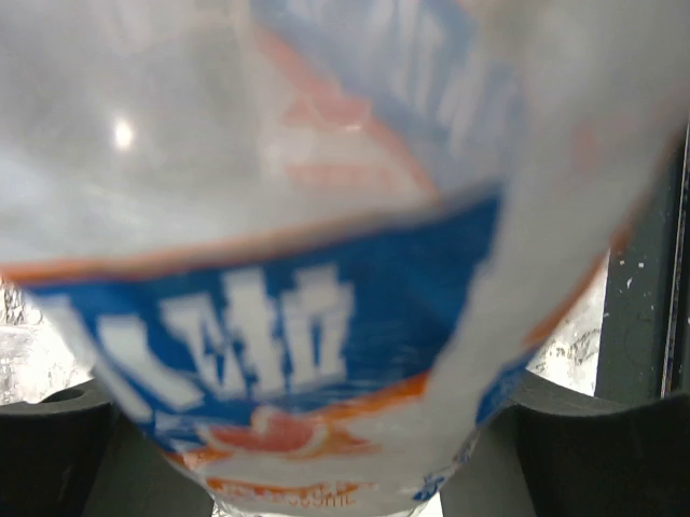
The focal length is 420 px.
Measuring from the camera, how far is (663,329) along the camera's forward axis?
22.4 centimetres

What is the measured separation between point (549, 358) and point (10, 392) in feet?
1.229

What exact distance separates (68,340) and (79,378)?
0.096 feet

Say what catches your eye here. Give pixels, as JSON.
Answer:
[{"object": "small clear plastic bottle", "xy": [323, 323]}]

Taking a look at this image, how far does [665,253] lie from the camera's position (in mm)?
227

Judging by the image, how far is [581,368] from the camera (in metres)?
0.227

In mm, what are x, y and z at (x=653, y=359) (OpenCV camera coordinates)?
(164, 51, 223)

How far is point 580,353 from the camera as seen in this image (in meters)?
0.228

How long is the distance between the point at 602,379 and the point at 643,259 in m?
0.070

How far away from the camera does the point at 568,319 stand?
23.1 centimetres

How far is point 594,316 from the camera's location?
0.746 feet

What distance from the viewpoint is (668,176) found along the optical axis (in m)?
0.230

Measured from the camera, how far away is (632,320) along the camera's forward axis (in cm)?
22.7

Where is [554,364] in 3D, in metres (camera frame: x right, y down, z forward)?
(0.113, 0.055, 0.229)
